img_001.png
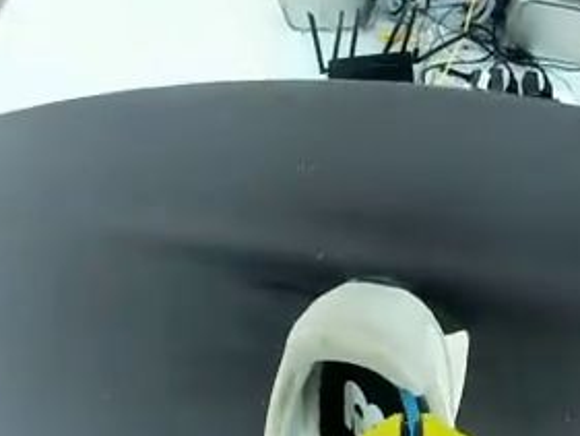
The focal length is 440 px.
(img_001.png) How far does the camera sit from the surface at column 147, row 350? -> roughly 10.6 inches
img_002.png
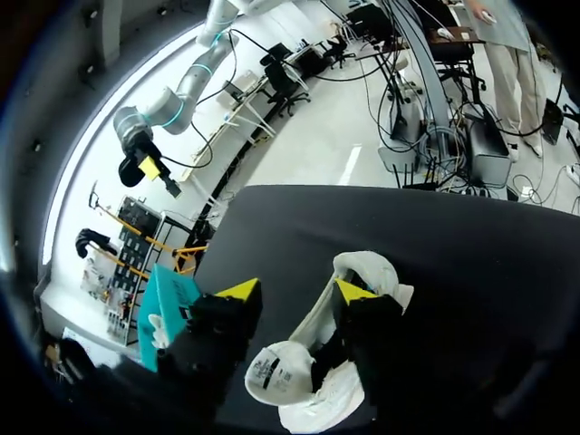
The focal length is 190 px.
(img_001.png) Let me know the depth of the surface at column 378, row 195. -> roughly 9.9 inches
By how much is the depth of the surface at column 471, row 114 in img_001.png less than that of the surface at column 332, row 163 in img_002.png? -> 55.5 inches
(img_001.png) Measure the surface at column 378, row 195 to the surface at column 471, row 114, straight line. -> roughly 3.1 inches
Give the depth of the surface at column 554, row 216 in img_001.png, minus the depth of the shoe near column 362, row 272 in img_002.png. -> 2.6 inches
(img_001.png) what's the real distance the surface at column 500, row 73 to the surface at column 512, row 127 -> roughly 29.9 inches
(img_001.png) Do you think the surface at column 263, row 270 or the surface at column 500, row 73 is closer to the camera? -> the surface at column 263, row 270
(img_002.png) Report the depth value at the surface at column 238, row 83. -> roughly 111.6 inches
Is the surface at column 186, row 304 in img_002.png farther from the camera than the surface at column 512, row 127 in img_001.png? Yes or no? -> yes
